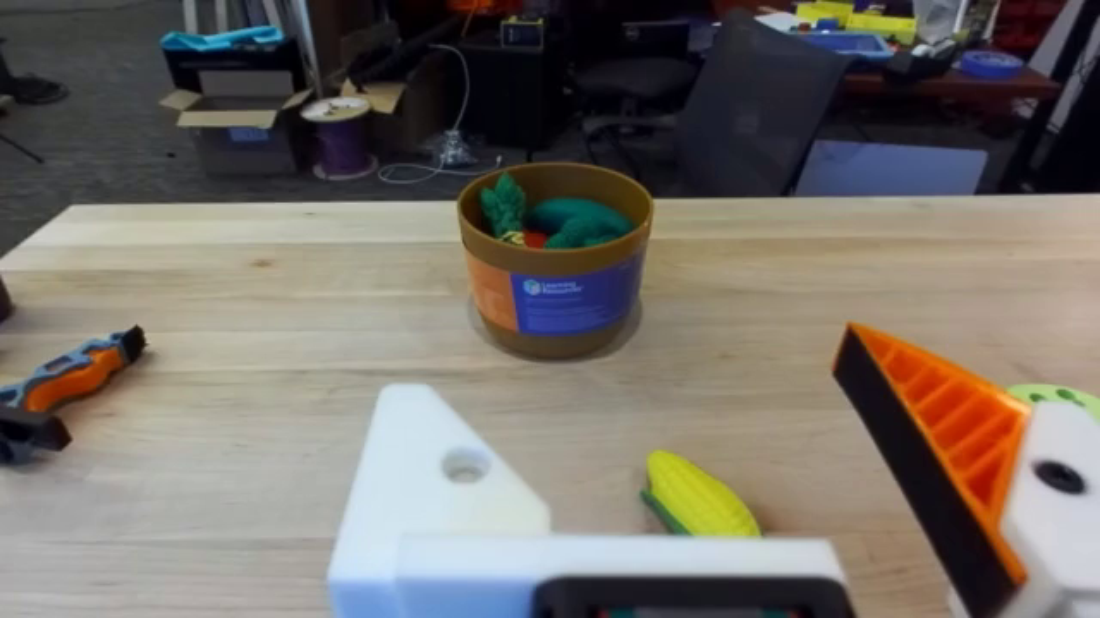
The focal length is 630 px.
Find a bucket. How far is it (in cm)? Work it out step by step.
Position in the image: (556, 294)
Opposite edges: (468, 260), (643, 260)
Size in pixels = 643 - 468 = 175 px
Actual size: about 11.9 cm
Depth = focal length * actual size / size in pixels = 630 * 11.9 / 175 = 42.8 cm
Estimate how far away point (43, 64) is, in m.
4.307
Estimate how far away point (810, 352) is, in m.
0.458
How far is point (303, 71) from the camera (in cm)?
296.0
